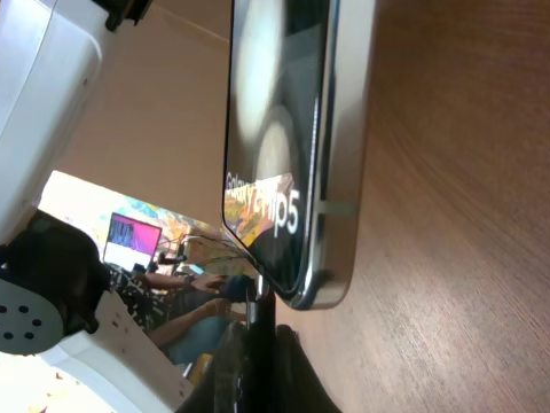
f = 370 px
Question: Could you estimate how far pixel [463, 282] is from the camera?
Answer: 13.0 inches

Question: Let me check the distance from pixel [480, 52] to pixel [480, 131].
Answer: 4.0 inches

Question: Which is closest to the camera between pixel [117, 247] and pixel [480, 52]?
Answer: Pixel [480, 52]

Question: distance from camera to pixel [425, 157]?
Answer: 17.2 inches

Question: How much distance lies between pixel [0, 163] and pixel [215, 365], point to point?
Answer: 8.7 inches

